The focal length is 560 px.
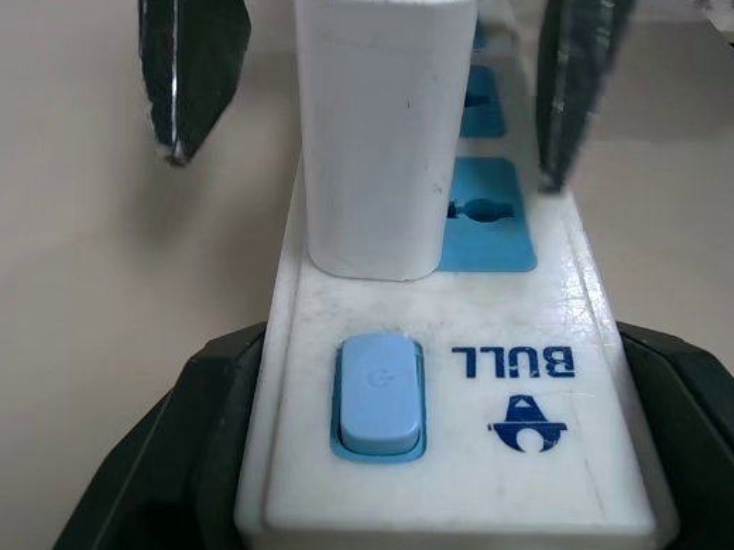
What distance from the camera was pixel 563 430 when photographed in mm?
75

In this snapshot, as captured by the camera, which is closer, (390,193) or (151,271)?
(390,193)

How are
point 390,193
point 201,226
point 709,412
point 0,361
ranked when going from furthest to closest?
1. point 201,226
2. point 0,361
3. point 390,193
4. point 709,412

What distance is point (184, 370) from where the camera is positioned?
7.7cm

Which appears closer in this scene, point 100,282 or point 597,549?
point 597,549

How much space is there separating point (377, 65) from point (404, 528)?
5.8 centimetres

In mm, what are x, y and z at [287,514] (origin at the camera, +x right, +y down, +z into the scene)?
(-10, 29, 67)

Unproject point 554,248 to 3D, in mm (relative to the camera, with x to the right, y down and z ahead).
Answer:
(33, -5, 99)

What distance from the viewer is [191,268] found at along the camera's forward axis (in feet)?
0.42

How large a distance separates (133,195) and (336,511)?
0.11 m

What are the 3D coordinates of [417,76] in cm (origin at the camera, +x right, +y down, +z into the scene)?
(0.6, -2.5, 7.2)

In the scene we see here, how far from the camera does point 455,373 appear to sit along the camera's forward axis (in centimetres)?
8.1

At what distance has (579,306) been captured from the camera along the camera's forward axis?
0.09 metres

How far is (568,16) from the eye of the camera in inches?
3.34

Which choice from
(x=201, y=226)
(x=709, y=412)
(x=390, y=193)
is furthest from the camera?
(x=201, y=226)

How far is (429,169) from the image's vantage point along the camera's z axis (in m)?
0.08

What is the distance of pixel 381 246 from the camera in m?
0.09

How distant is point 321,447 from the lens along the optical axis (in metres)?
0.07

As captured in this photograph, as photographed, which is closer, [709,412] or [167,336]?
[709,412]

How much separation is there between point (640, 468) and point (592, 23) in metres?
0.07

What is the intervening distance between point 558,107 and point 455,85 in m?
0.02
